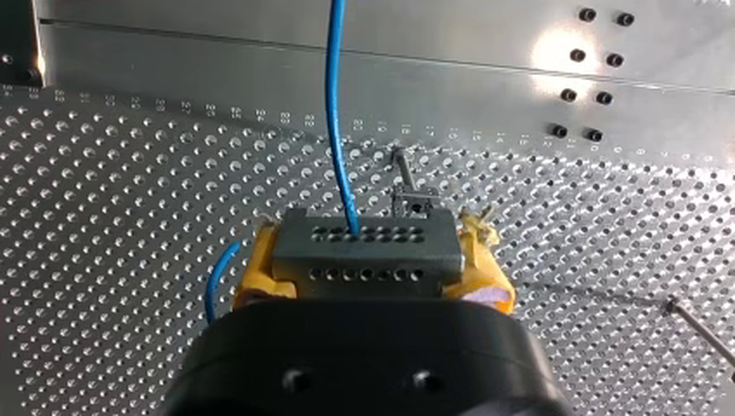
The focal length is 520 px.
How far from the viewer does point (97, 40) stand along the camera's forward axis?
1.321 feet

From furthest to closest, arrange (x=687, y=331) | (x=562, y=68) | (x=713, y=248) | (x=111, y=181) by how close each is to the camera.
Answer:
(x=687, y=331) → (x=713, y=248) → (x=111, y=181) → (x=562, y=68)

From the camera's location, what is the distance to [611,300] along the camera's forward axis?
0.497 metres

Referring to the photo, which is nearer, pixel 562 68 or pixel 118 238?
pixel 562 68

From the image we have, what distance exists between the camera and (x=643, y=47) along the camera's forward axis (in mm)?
410

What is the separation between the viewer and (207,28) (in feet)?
1.313

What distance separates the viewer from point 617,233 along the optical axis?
471 mm

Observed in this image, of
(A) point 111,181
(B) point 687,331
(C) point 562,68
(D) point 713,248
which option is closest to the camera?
(C) point 562,68

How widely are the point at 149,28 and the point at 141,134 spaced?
8.5 cm

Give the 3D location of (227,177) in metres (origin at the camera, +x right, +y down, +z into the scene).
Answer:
(-0.118, -0.031, 0.446)

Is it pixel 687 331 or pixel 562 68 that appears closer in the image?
pixel 562 68

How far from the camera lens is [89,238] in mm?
464

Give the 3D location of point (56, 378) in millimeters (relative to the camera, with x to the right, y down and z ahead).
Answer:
(-310, 165, 521)

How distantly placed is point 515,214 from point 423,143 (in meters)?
0.107

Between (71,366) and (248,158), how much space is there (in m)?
0.289

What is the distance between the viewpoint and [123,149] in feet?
1.428

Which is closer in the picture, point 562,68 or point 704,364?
point 562,68

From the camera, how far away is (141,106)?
422mm

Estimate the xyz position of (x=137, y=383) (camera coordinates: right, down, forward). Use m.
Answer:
(-0.229, 0.171, 0.525)

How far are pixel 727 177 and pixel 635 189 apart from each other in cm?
8.0

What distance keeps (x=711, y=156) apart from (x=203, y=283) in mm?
462

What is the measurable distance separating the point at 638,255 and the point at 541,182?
121 mm

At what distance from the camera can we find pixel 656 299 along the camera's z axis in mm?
497
